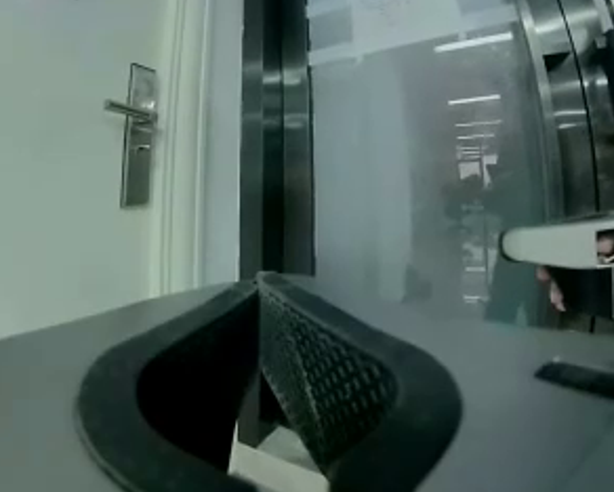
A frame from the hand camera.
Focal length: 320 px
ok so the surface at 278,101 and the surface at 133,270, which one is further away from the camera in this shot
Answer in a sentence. The more distant is the surface at 278,101.
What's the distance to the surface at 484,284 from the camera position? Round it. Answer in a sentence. Its depth is about 32 inches.
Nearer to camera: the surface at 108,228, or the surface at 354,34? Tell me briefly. The surface at 108,228, by the look of it.
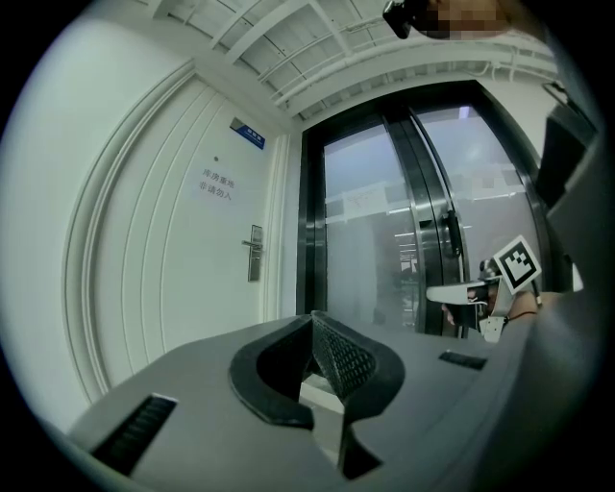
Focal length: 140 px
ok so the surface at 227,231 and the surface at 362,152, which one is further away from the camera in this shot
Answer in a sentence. The more distant is the surface at 362,152.
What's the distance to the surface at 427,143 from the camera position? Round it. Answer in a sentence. Its depth is about 29 inches.
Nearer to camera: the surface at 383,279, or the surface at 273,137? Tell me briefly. The surface at 383,279, by the look of it.
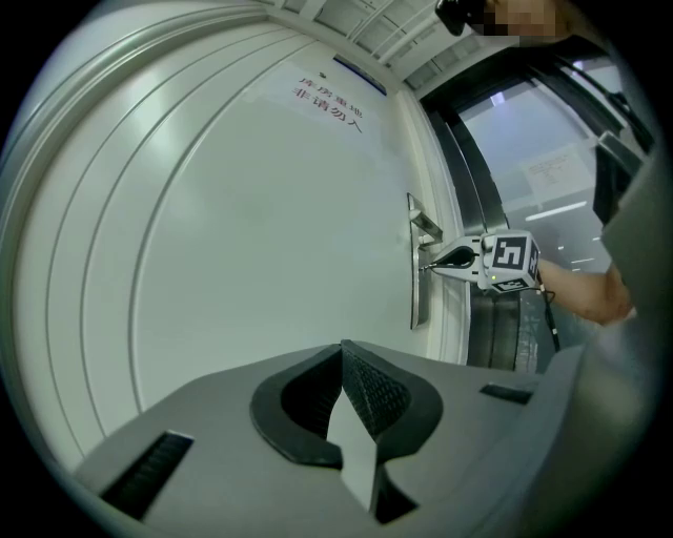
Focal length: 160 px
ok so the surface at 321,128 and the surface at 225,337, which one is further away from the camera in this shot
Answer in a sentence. The more distant is the surface at 321,128.
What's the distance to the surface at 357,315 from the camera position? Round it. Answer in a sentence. Its depth is about 9 inches.
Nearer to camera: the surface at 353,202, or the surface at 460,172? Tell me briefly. The surface at 353,202, by the look of it.
